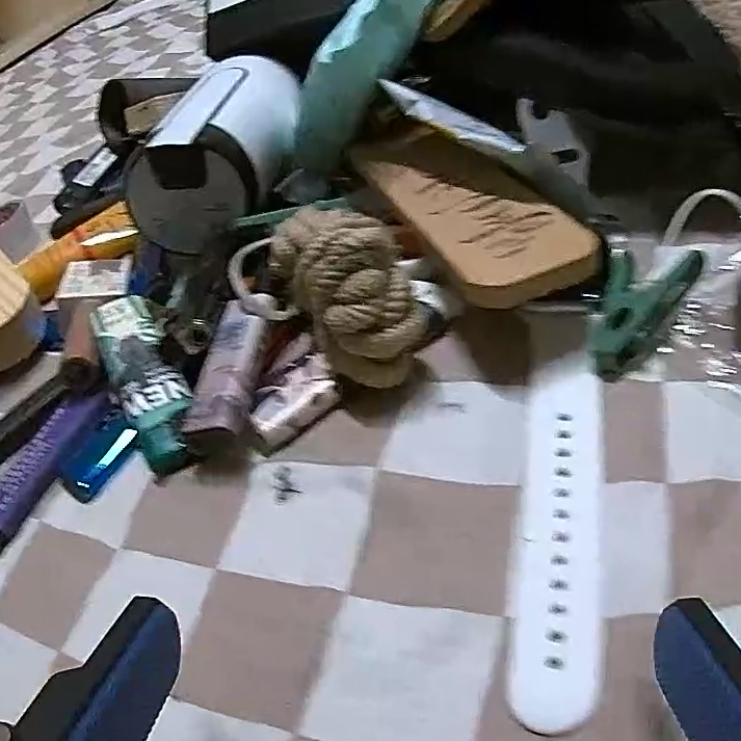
Q: If this photo were printed on thin paper and viewed from the back against a light, which side would the green clip be on, right or left?
A: left
Q: Which way should the camera turn, right or left, for the green clip to still be visible after whatever is at the centre of the current view has left the frame?
A: right
